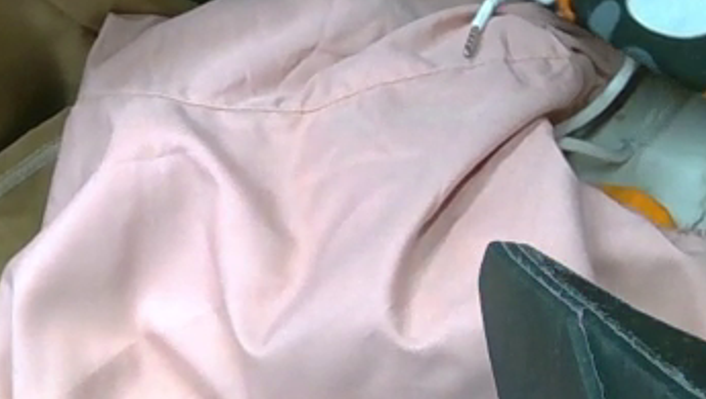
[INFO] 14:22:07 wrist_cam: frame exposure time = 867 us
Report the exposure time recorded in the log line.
The recorded exposure time is 867 us.
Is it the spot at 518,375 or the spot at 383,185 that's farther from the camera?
the spot at 383,185
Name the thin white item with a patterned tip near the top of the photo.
The end of a cord
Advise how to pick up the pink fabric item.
Pinch one of its raised folds gently and lift slowly so it doesn't snag on the things around it.
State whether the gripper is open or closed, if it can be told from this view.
Can't tell from this view
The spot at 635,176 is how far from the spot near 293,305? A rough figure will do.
roughly 21 cm
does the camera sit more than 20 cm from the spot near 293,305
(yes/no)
yes
